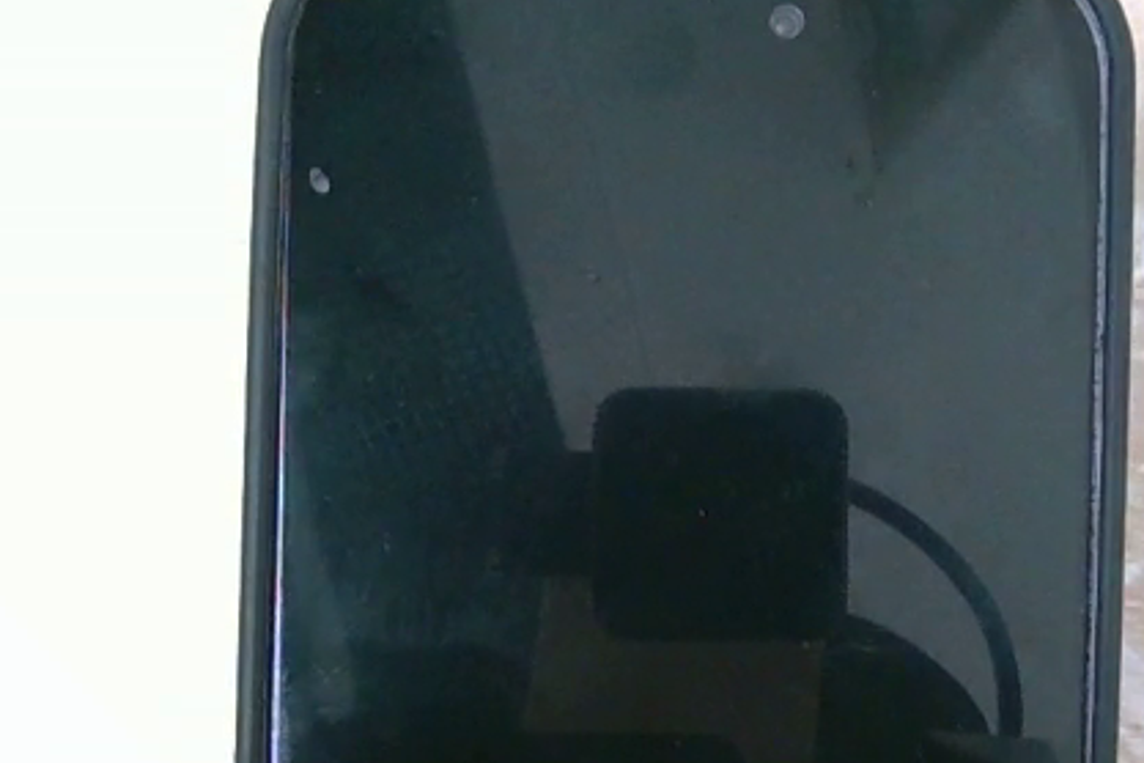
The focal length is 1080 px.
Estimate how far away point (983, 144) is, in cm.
9.1
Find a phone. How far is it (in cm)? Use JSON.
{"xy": [692, 314], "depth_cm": 9.1}
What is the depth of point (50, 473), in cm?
12.0
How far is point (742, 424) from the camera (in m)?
0.092
